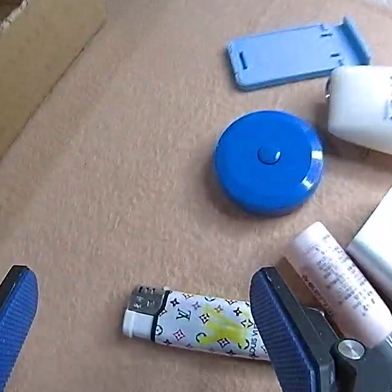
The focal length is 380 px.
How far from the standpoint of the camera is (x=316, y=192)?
16.7 centimetres

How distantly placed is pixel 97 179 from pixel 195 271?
0.235ft

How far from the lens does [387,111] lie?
149mm

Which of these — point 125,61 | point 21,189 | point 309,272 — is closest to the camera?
point 309,272

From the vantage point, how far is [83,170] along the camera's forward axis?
19.5cm

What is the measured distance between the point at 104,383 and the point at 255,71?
6.75 inches

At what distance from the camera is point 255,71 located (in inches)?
7.62

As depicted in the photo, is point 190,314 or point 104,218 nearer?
point 190,314

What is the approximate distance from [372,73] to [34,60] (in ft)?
0.598

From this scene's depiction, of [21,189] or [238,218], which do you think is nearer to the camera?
[238,218]

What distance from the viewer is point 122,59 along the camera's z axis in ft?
0.729

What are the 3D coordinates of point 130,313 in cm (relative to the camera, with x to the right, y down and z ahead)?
(-2.6, 4.9, 15.0)

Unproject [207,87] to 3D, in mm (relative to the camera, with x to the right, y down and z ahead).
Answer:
(7, -59, 201)

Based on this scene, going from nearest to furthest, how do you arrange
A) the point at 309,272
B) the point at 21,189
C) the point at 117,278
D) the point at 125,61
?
the point at 309,272
the point at 117,278
the point at 21,189
the point at 125,61

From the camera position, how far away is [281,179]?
15.8cm

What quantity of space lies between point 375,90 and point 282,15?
92mm

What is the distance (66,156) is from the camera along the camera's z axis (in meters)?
0.201

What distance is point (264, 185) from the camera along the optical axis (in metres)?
0.159

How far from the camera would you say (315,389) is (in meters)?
0.070

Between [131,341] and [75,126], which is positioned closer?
[131,341]

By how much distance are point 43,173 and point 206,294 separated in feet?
0.372

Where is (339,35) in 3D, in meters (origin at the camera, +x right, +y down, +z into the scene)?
(0.086, -0.091, 0.195)

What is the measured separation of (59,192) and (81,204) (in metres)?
0.017
